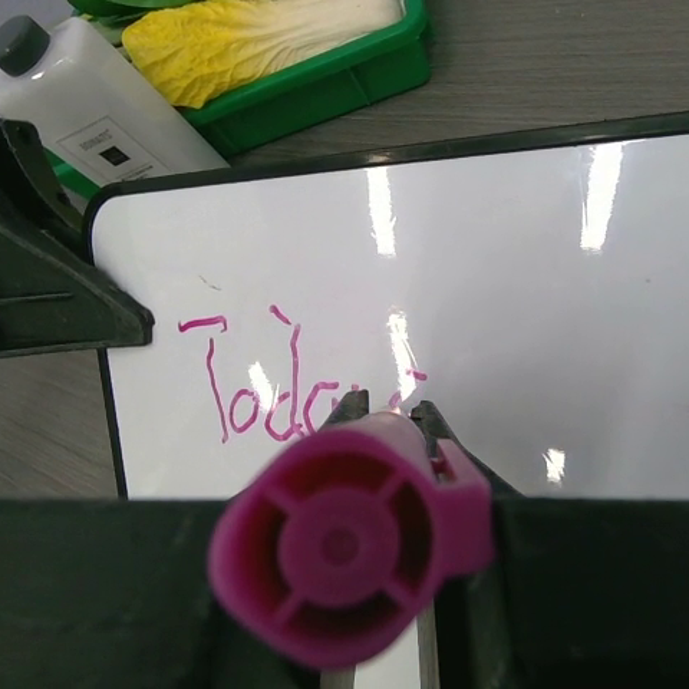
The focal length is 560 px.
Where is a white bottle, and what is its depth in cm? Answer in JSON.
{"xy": [61, 79], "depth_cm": 33.8}
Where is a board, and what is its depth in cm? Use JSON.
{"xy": [619, 300], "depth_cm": 15.5}
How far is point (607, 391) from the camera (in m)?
0.161
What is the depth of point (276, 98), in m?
0.428
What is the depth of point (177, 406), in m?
0.234
